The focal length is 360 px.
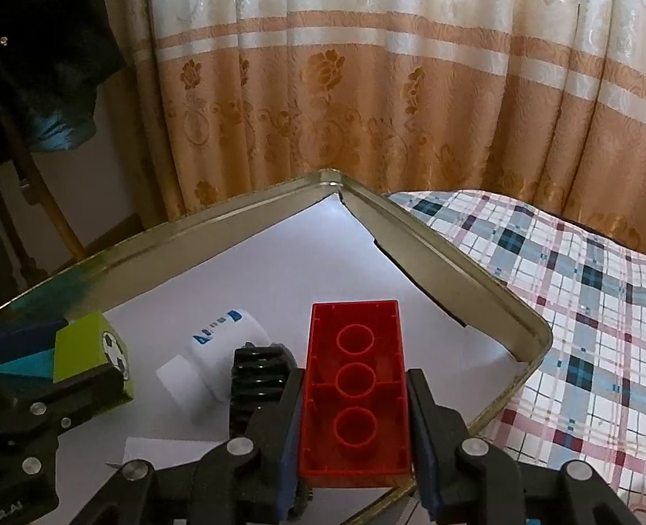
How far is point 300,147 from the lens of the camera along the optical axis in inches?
25.94

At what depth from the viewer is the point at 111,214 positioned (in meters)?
1.213

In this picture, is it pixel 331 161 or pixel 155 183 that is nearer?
pixel 331 161

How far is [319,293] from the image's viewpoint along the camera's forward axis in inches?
8.80

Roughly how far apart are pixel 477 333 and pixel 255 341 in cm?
12.6

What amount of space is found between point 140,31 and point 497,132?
934 mm

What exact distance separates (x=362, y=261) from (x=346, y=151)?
50.1 centimetres

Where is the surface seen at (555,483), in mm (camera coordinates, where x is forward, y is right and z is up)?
(55, 52, -50)

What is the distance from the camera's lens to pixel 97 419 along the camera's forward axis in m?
0.152

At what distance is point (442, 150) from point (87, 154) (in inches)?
45.74

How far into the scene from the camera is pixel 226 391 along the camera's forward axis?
0.150 metres

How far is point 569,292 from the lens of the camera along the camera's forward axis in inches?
9.10

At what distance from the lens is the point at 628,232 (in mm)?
366

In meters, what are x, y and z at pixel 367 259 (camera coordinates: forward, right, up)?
(0.242, 0.030, 0.002)

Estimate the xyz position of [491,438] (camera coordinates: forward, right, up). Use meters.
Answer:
(0.155, 0.088, -0.092)

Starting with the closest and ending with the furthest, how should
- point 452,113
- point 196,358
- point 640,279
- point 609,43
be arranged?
1. point 196,358
2. point 640,279
3. point 609,43
4. point 452,113

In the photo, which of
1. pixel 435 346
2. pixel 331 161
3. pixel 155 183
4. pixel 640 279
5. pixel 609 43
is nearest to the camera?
pixel 435 346

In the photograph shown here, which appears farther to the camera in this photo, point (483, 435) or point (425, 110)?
point (425, 110)

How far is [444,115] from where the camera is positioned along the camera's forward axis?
0.521 meters

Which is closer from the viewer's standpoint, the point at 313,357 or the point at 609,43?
the point at 313,357

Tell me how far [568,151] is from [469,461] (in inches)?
19.18

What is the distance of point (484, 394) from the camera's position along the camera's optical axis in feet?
0.523

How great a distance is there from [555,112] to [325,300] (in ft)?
1.381
